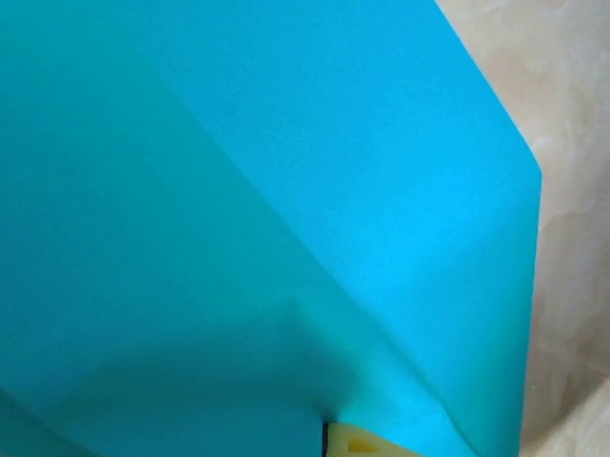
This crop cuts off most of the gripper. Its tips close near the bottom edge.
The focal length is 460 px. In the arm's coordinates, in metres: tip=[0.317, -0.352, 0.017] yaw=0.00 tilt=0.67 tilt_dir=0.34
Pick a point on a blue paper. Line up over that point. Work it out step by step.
Blue paper: at (303, 219)
Going straight down, the gripper lands at: (318, 443)
Error right in the picture ≈ -0.004 m
Error up in the picture ≈ 0.047 m
Picture right, in the arm's axes = (cos(yaw), sin(yaw)) = (cos(0.00), sin(0.00)) = (1.000, 0.000)
Picture up, in the arm's axes = (-sin(yaw), cos(yaw)) = (0.000, 1.000)
Move = error right · picture right + error up · picture up = -0.004 · (1.000, 0.000) + 0.047 · (0.000, 1.000) = (-0.004, 0.047) m
Target = tip + move = (0.317, -0.352) + (-0.004, 0.047) = (0.313, -0.305) m
Length of the move = √((-0.004)² + 0.047²) = 0.047 m
Lined up to begin with (within 0.02 m)? 0.047 ≥ 0.02, so no
